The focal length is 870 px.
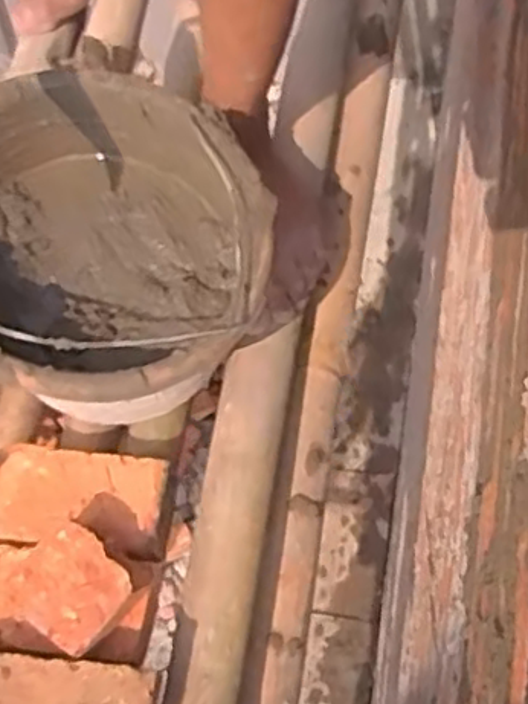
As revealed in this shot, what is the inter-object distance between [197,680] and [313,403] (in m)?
0.28

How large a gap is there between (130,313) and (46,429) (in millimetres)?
155

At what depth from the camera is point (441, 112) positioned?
273.2cm

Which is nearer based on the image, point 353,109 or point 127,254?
point 127,254

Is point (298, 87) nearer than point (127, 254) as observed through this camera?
No

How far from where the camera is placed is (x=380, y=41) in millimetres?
953

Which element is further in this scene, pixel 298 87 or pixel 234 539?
pixel 298 87

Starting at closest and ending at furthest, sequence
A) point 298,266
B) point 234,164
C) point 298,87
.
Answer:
1. point 234,164
2. point 298,266
3. point 298,87

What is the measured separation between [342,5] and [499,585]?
0.66m

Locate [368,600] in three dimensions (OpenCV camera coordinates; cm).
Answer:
(28.6, 67.8, 232.2)

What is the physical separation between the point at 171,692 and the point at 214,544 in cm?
11.7

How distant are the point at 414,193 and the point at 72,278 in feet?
6.97

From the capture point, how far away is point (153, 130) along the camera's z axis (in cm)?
71.6

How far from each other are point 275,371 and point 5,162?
277 millimetres

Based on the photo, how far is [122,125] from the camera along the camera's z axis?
0.73 meters

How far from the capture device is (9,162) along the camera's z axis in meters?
0.74

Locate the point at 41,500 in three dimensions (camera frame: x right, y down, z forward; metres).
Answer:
(-0.172, 0.118, 0.706)

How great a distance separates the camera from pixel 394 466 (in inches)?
97.25

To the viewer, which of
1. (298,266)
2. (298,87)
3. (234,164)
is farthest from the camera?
(298,87)

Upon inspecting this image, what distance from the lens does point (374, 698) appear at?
2.19 meters

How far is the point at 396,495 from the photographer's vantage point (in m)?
2.44

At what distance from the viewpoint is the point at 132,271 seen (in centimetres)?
72.1

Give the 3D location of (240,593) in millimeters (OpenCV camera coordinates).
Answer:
(-18, 192, 690)
